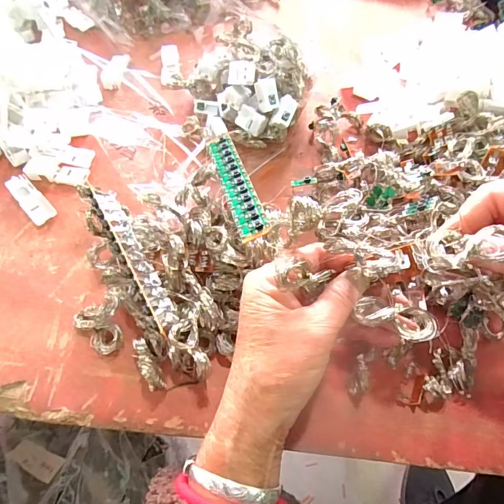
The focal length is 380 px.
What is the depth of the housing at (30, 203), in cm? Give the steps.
Edge pixels: (11, 177), (48, 220)
Physical size ≈ 5.2 cm
Size in pixels = √((48 − 11)² + (220 − 177)²) = 57 px
Distance from the camera = focal length × physical size ÷ size in pixels = 380 × 5.2 ÷ 57 = 34.7 cm
